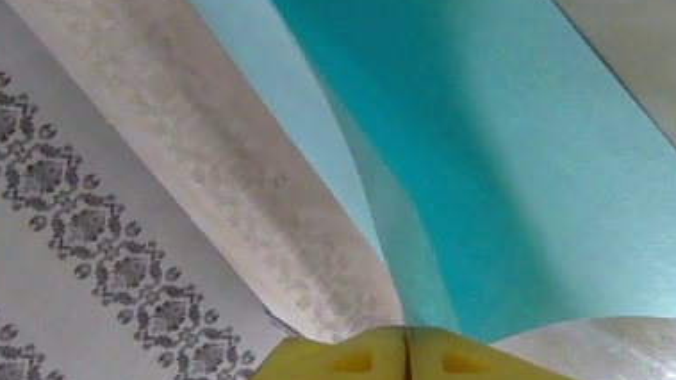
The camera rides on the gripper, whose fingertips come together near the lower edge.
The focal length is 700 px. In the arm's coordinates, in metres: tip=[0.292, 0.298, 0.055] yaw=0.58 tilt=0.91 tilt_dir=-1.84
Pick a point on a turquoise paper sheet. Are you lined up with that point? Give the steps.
Turquoise paper sheet: at (521, 200)
Spot straight below the gripper: (596, 157)
Offset right in the image: about -0.009 m
Offset up in the image: about -0.026 m
Image right, in the arm's axes = (cos(yaw), sin(yaw)) = (cos(0.58), sin(0.58)) = (0.836, 0.548)
Image up, in the arm's axes = (-sin(yaw), cos(yaw)) = (-0.548, 0.836)
Move = offset right * image right + offset up * image up = -0.009 * (0.836, 0.548) + (-0.026) * (-0.548, 0.836) = (0.007, -0.027) m
Goal = tip + move = (0.292, 0.298) + (0.007, -0.027) = (0.299, 0.271) m
Distance to move = sqrt(0.007^2 + (-0.027)^2) = 0.028 m
Lined up (within 0.02 m)? 0.028 >= 0.02, so no
